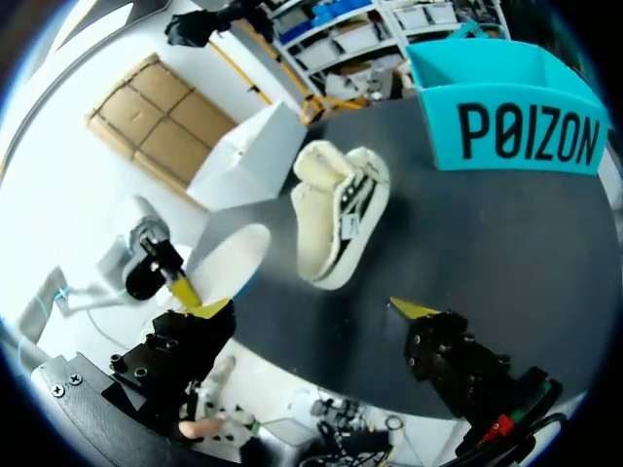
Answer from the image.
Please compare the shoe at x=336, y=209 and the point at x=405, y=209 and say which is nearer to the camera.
shoe at x=336, y=209
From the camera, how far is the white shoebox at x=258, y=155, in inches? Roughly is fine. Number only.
19
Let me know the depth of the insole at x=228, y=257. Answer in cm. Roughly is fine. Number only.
26
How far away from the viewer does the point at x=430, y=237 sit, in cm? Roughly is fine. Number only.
26
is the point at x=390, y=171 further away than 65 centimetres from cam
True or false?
false
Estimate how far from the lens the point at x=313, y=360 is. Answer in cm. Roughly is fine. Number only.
26
